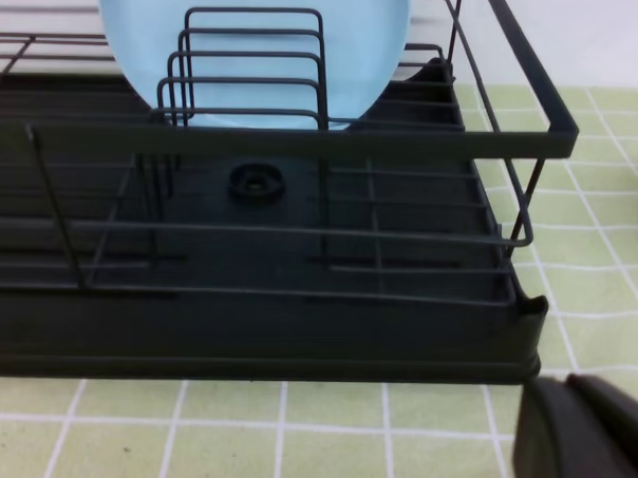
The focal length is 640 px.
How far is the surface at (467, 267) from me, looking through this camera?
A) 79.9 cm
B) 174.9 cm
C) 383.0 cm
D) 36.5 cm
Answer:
D
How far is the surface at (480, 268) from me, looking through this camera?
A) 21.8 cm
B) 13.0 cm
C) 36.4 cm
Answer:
C
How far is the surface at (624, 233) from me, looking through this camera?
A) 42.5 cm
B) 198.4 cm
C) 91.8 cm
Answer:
A
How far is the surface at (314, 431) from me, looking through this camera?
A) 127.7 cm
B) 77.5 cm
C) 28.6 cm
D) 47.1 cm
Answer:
C
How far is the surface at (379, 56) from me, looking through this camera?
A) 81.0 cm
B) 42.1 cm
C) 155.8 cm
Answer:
B
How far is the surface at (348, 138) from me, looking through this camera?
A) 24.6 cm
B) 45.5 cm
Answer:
A
